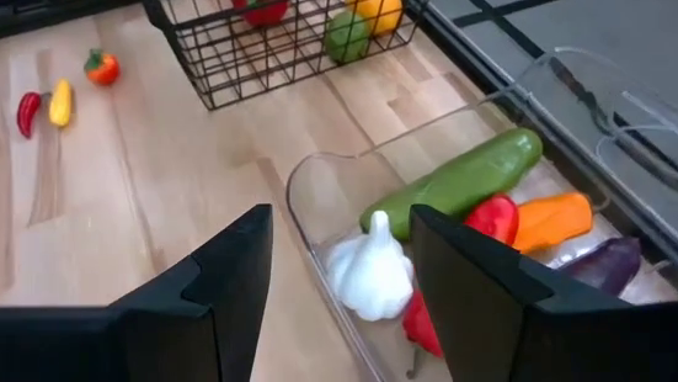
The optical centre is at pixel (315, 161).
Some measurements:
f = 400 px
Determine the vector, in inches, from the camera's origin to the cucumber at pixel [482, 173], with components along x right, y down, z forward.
(5.0, 0.5, 11.8)
